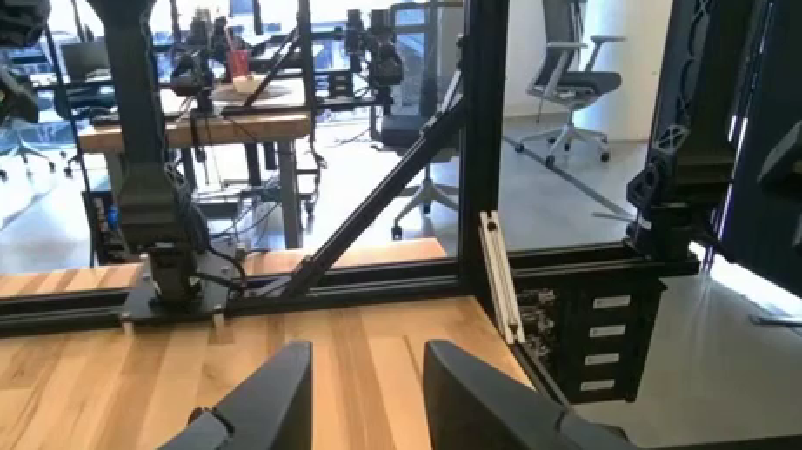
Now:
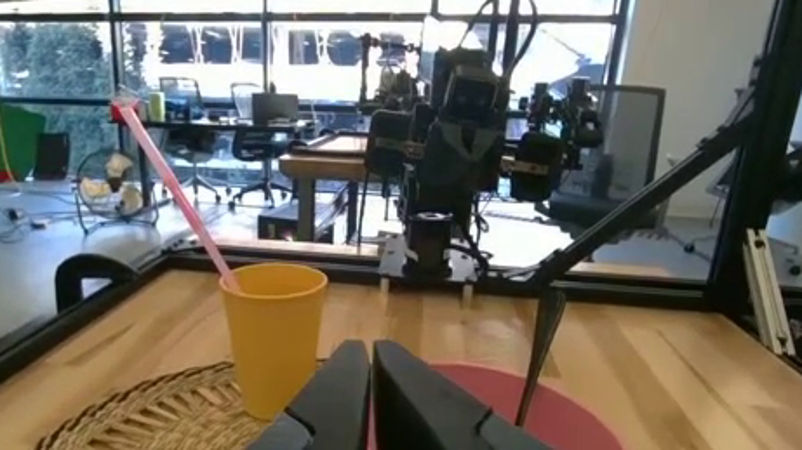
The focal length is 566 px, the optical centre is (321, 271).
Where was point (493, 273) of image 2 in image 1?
[247, 292]
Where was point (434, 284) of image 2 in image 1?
[181, 318]
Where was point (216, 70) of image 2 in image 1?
hidden
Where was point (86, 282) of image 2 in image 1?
out of view
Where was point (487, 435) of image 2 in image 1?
on the gripper
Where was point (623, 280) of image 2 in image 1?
[384, 271]
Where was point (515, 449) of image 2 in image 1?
on the gripper
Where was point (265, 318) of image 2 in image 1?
out of view
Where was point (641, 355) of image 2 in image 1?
[378, 377]
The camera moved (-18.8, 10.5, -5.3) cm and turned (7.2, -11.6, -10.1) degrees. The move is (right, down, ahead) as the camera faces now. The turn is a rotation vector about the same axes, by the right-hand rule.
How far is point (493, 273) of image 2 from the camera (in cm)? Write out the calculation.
Same point in image 1: (247, 292)
Lens distortion: small
With the camera's turn undone = (247, 292) rotated by (-7.2, 11.6, 10.1) degrees = (353, 360)
Shift in x = 353 − 493 = -140 px
Pixels from centre = 353 − 321 = 32 px
Depth = (focal length × move right − pixels from centre × move ahead) ÷ shift = (566 × (-18.8) − 32 × (-5.3)) ÷ (-140) = (-10640.8 − (-169.6)) ÷ (-140) = -10471.2 ÷ (-140) = 74.8 cm
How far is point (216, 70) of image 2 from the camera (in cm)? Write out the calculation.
Same point in image 1: hidden, so can't triangulate
Depth by eye ≈ 445.1 cm
